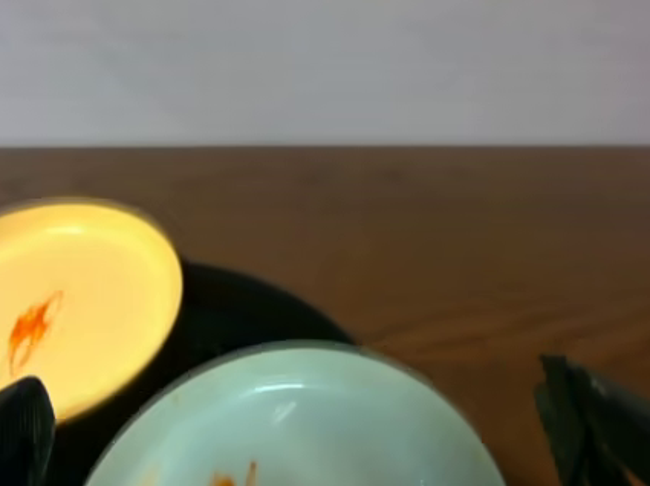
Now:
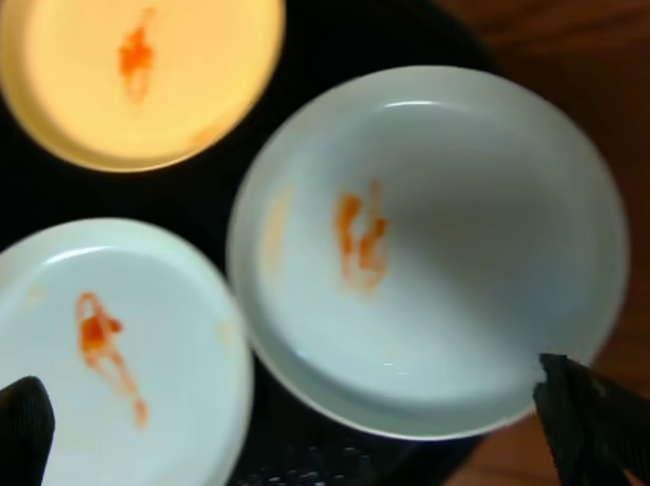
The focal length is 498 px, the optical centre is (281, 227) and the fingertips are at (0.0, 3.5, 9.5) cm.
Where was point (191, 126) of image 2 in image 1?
[67, 393]
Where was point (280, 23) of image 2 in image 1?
[176, 309]
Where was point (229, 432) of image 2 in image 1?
out of view
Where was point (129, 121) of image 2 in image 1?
out of view
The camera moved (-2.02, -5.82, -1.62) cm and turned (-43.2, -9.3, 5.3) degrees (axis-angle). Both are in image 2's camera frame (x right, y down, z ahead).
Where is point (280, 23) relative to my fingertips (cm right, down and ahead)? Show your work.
Same point in image 1: (176, 309)
Lens distortion: small
With the camera's turn undone = (176, 309) rotated by (43.2, 9.3, -5.3) degrees = (240, -97)
Disparity in y = -97 - 23 = -120 px
Pixels from centre = -97 - 227 = -324 px
Depth = (focal length · move down - pixels from centre · move ahead) / disparity = (498 · (-5.82) - (-324) · (-1.62)) / (-120) = (-2898.36 - 524.88) / (-120) = -3423.24 / (-120) = 28.5 cm
Right of the camera = (x - centre x) · depth / focal length = (280 - 281) · 28.5 / 498 = -0.1 cm
Down from the camera = (y - centre y) · depth / focal length = (23 - 227) · 28.5 / 498 = -11.7 cm
Offset = (right, down, depth) - fingertips = (-0.1, -11.7, 28.5) - (0.0, 3.5, 9.5) = (-0.1, -15.2, 19.0) cm
Would closing now pinch that exact spot? no
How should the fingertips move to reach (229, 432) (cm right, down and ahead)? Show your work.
Same point in image 1: out of view, so can't triangulate
Depth by eye ≈ 24.6 cm
Right of the camera = (x - centre x) · depth / focal length = (229 - 281) · 24.6 / 498 = -2.6 cm
Down from the camera = (y - centre y) · depth / focal length = (432 - 227) · 24.6 / 498 = 10.1 cm
Offset = (right, down, depth) - fingertips = (-2.6, 10.1, 24.6) - (0.0, 3.5, 9.5) = (-2.6, 6.6, 15.1) cm
Would closing now pinch that exact spot? no
